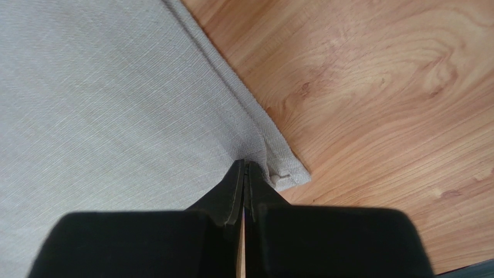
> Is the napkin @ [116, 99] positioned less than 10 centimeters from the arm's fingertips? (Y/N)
Y
